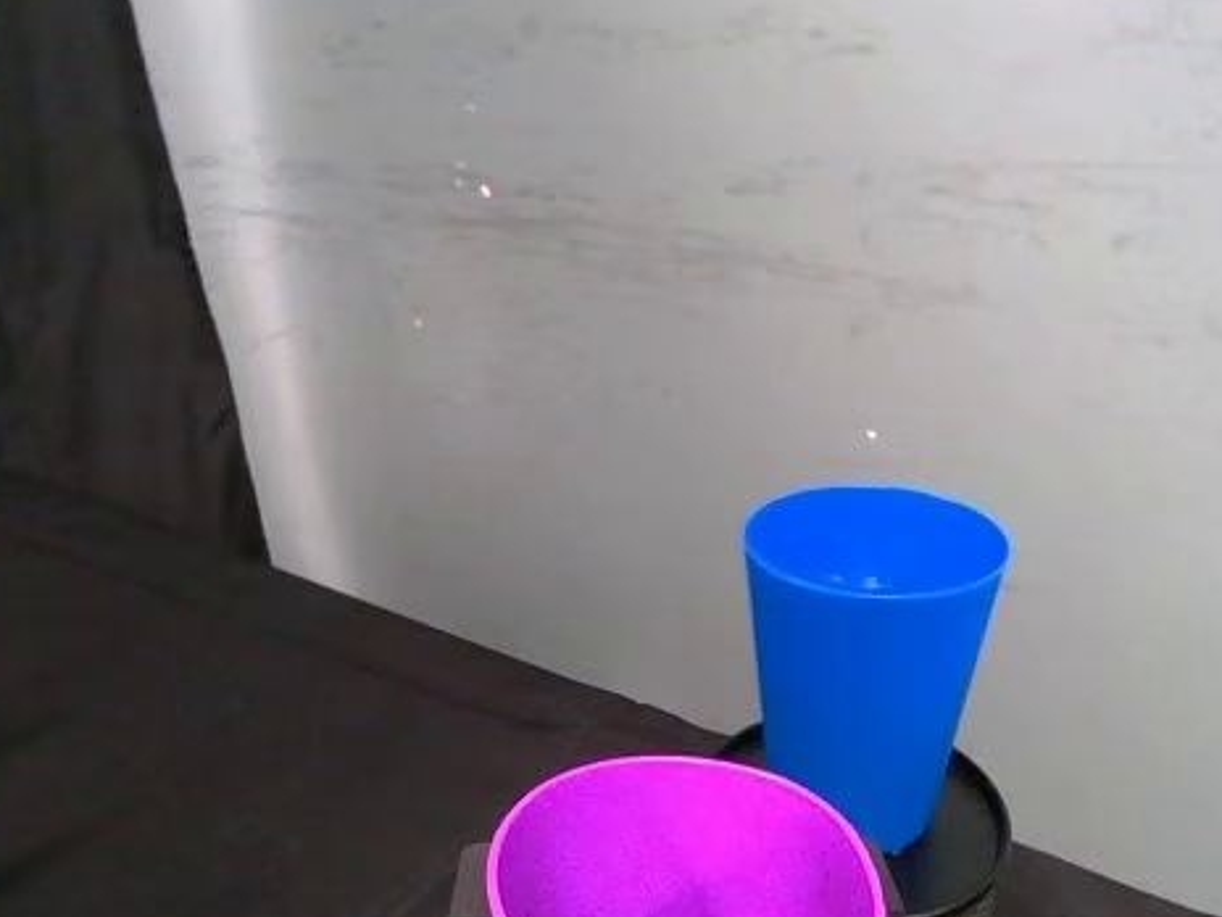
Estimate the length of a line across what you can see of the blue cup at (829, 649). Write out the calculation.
Actual span ~ 5.3 cm
Endpoints: (751, 626), (968, 690)
Span in pixels = sqrt((968 - 751)**2 + (690 - 626)**2) = 226 px
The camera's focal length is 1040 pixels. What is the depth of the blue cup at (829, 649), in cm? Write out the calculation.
Depth = focal length * actual span / span in pixels = 1040 * 5.3 / 226 = 24.4 cm
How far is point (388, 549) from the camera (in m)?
1.042
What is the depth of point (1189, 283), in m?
0.556
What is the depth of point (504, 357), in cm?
85.3
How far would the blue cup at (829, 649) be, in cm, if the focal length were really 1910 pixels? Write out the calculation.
Depth = focal length * actual span / span in pixels = 1910 * 5.3 / 226 = 44.8 cm
